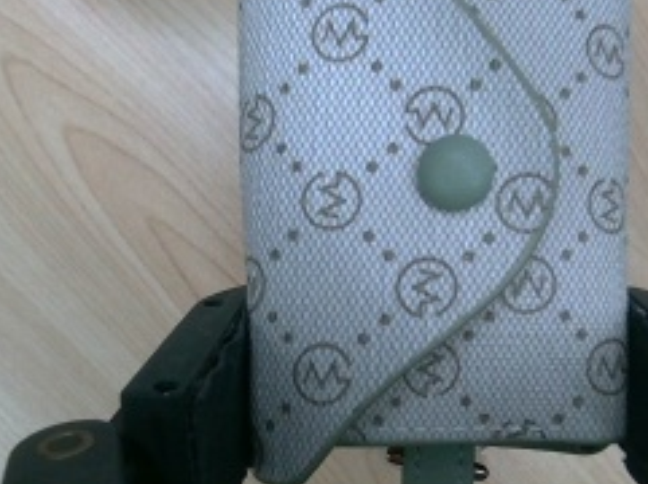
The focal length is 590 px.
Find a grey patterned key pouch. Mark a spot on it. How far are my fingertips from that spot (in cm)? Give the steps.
Where the fingertips would meet: at (432, 321), depth: about 11.2 cm
Grey patterned key pouch: at (436, 73), depth: about 8.0 cm
Forward = object depth - fingertip depth = 8.0 - 11.2 = -3.2 cm
Right of the fingertips: about -0.2 cm
Down from the fingertips: about -3.6 cm
Total distance = sqrt(forward^2 + right^2 + down^2) = sqrt((-3.2)^2 + (-0.2)^2 + (-3.6)^2) = 4.8 cm
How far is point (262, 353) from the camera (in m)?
0.085
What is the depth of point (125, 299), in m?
0.192
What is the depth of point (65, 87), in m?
0.188
